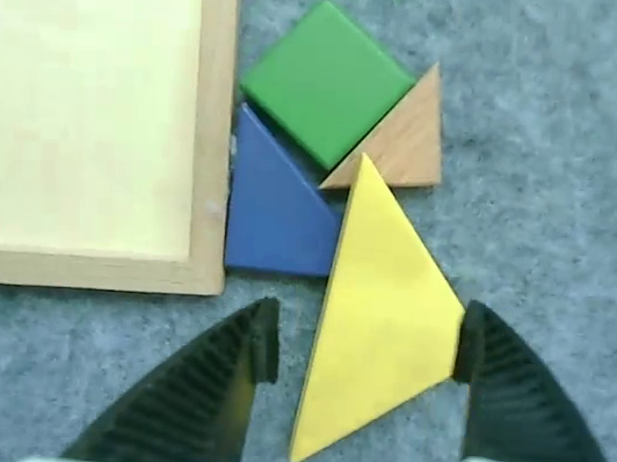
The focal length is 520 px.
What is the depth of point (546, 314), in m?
0.16
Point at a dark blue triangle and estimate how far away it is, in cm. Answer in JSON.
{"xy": [271, 217], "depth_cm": 15.4}
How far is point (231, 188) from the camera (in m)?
0.16
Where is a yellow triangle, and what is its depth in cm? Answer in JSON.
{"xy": [383, 308], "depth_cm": 15.0}
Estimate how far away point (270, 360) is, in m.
0.11
